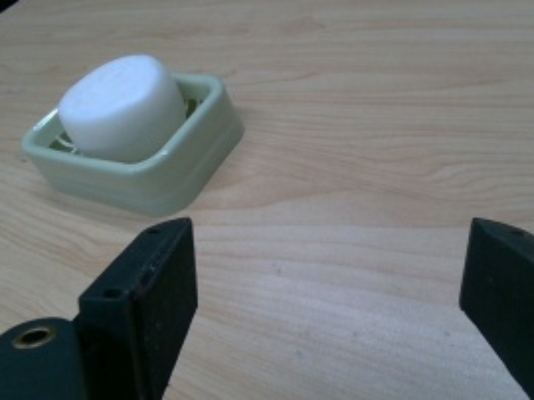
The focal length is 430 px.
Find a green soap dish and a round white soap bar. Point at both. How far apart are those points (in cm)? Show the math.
Green soap dish: pixel (153, 187), depth ≈ 22.0 cm
Round white soap bar: pixel (121, 107), depth ≈ 22.0 cm
Difference in the image plane ≈ 4.4 cm
Depth difference = 22.0 - 22.0 = 0.0 cm
Total distance = √(difference in the image plane² + depth difference²) = √(4.4² + 0.0²) = 4.4 cm
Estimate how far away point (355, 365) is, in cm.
15.8
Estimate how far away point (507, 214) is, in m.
0.18
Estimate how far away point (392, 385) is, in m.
0.15
